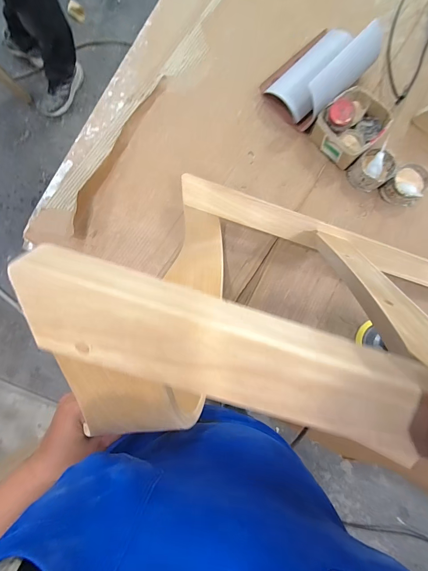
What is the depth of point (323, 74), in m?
0.61
